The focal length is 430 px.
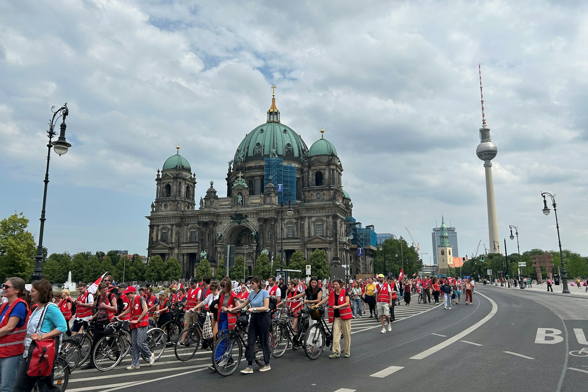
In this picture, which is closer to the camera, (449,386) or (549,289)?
(449,386)

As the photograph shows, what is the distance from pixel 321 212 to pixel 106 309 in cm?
6825

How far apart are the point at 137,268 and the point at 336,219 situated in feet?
124

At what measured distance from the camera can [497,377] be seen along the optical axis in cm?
835

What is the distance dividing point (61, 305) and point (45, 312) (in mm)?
6105

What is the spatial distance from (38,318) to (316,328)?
6621 mm

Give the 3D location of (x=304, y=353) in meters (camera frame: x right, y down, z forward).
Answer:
(0.28, 4.27, 11.66)

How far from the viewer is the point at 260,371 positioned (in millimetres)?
9359

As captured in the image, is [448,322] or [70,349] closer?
[70,349]

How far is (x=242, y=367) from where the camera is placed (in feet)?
32.6

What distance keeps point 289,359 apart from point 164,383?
11.3 feet

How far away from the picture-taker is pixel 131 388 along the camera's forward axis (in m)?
8.10

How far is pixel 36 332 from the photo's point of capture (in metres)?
5.88

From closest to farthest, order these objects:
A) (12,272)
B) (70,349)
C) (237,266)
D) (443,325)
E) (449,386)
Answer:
(449,386)
(70,349)
(443,325)
(12,272)
(237,266)

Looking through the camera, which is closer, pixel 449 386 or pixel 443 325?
pixel 449 386

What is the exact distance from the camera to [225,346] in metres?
9.11

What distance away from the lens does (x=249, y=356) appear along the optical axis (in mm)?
9305

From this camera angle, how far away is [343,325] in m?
10.8

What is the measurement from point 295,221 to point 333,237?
317 inches

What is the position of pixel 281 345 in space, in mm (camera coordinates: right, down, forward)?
(-358, 4120, 11852)

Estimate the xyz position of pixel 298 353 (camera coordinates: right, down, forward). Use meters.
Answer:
(0.13, 4.29, 11.70)

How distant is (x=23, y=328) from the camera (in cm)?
582

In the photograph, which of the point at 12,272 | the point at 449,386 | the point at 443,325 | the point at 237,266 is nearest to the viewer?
the point at 449,386
